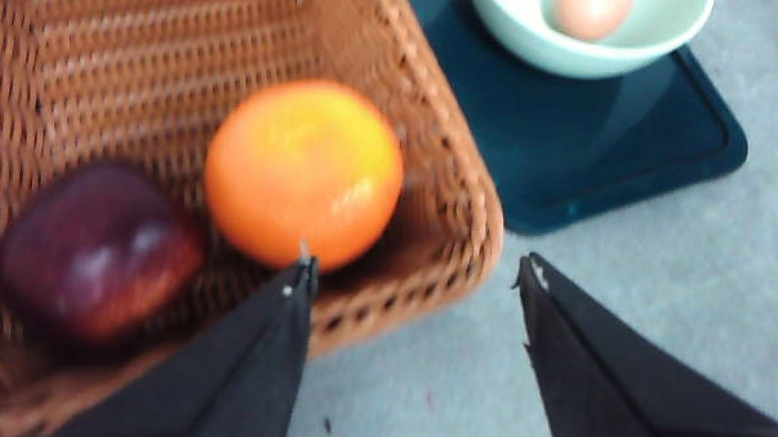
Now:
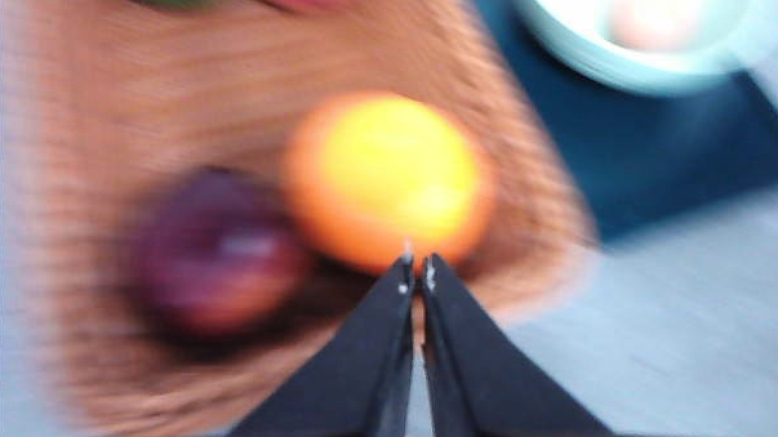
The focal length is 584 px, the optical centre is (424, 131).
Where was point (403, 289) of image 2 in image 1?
on the gripper
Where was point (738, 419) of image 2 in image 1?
hidden
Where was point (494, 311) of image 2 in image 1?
[403, 310]
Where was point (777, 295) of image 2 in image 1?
[709, 283]
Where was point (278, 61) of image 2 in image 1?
[199, 39]
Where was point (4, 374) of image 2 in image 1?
out of view
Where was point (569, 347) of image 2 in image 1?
[495, 338]
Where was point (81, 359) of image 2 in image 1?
out of view
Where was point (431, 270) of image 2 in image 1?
on the gripper
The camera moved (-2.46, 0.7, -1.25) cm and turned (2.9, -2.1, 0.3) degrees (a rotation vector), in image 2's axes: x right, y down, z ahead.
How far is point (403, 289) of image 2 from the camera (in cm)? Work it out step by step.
Same point in image 1: it moves with the camera, so can't triangulate
Depth ≈ 10.7 cm
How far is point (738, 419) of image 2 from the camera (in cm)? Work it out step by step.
Same point in image 1: hidden, so can't triangulate
Depth ≈ 26.1 cm
